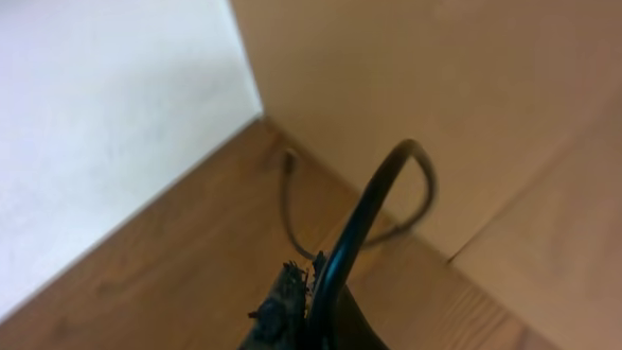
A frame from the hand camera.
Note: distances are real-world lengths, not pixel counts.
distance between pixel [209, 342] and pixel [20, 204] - 0.301 m
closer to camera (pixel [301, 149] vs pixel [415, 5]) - pixel [415, 5]
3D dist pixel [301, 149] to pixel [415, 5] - 0.388 m
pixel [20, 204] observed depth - 0.413 m
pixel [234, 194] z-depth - 0.593 m
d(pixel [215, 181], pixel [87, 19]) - 0.318 m
